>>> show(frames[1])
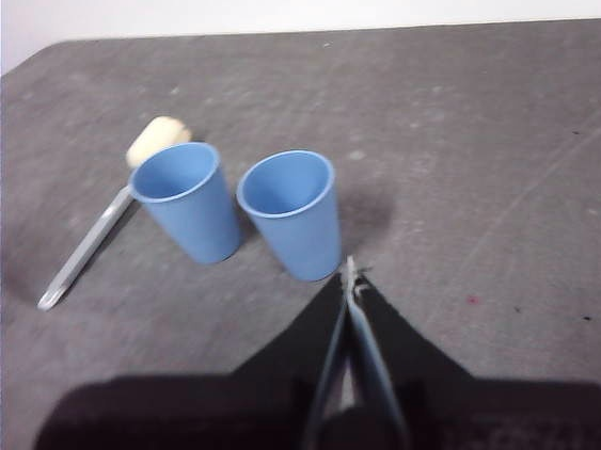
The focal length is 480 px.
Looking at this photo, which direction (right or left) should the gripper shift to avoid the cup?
Right

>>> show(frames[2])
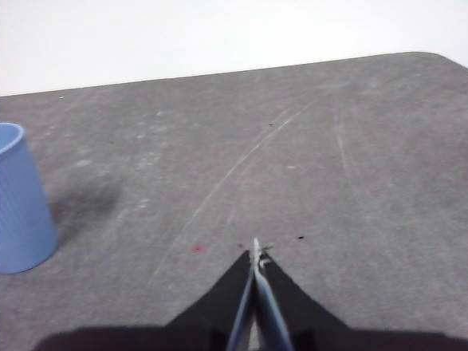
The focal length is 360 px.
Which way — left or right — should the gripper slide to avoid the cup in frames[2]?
Right

